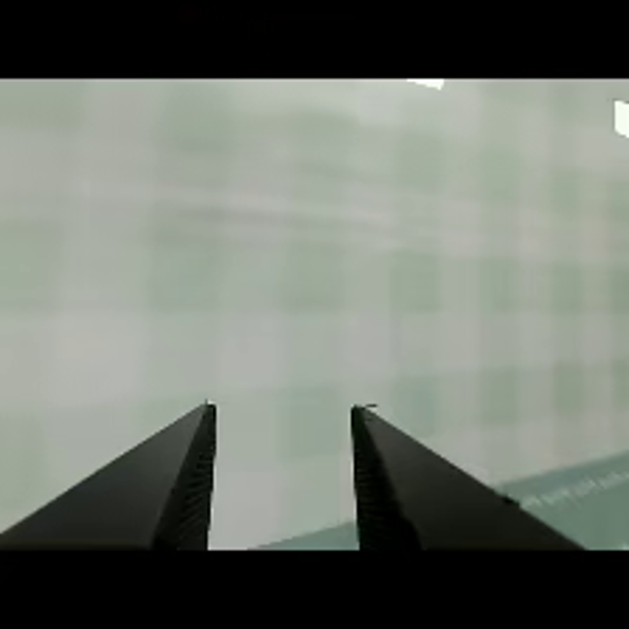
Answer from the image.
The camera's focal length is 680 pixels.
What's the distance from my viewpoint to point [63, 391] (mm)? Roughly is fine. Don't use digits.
two hundred seventy-eight millimetres

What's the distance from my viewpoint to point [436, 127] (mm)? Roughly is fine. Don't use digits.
four hundred eighteen millimetres

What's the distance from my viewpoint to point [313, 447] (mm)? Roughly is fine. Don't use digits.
three hundred forty-nine millimetres

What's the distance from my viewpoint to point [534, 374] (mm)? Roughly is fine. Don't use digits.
four hundred sixty-two millimetres

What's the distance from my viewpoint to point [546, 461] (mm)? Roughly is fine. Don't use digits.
four hundred sixty-two millimetres

